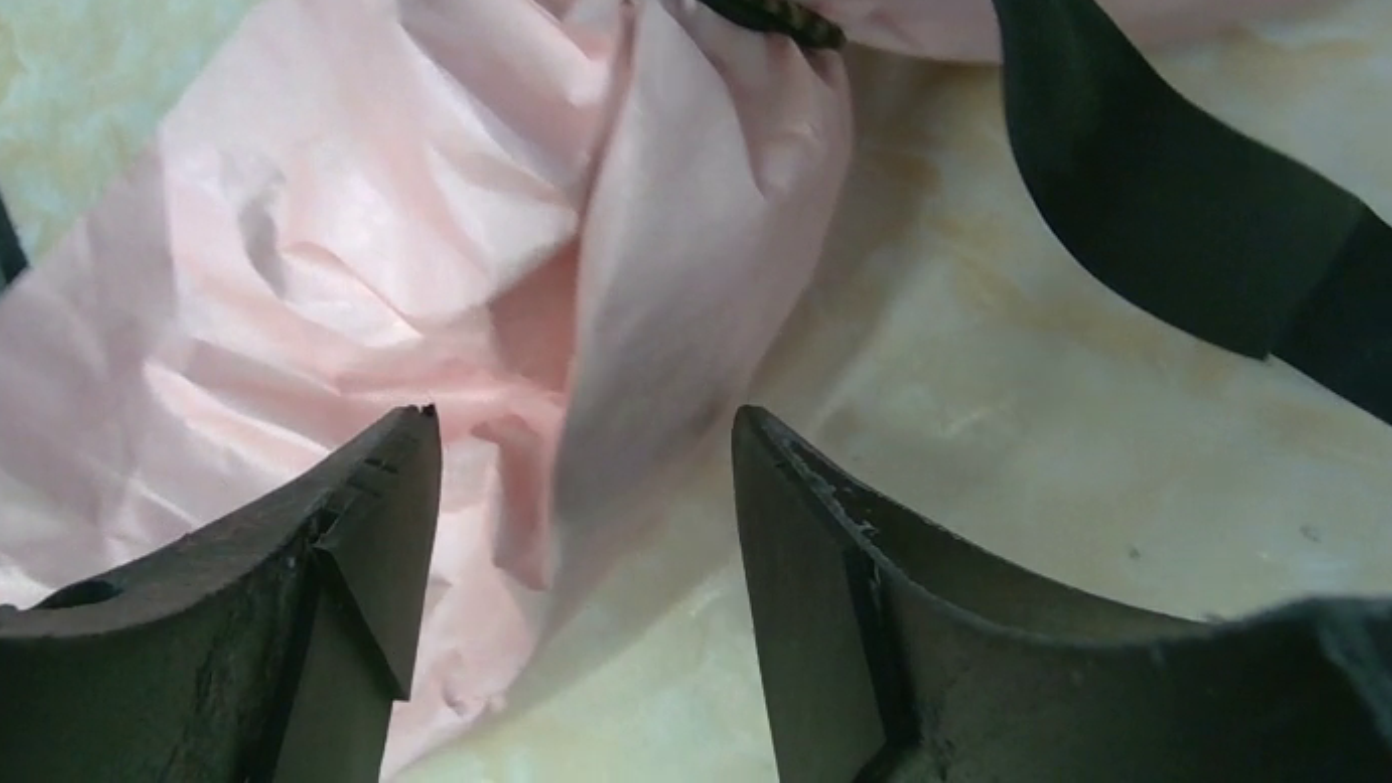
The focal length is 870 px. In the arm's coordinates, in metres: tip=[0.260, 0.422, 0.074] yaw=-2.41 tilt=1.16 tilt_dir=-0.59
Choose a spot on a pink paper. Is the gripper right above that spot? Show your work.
Pink paper: pixel (468, 204)
Where the gripper would land: (579, 425)
Error right in the picture ~ -0.010 m
Error up in the picture ~ 0.036 m
Picture right, in the arm's axes = (cos(yaw), sin(yaw)) = (cos(-2.41), sin(-2.41)) = (-0.744, -0.668)
Picture up, in the arm's axes = (-sin(yaw), cos(yaw)) = (0.668, -0.744)
Move = error right * picture right + error up * picture up = -0.010 * (-0.744, -0.668) + 0.036 * (0.668, -0.744) = (0.031, -0.020) m
Goal = tip + move = (0.260, 0.422) + (0.031, -0.020) = (0.291, 0.402) m
Distance to move = sqrt(0.031**2 + (-0.020)**2) = 0.037 m
Lined up (within 0.02 m)? 0.037 >= 0.02, so no
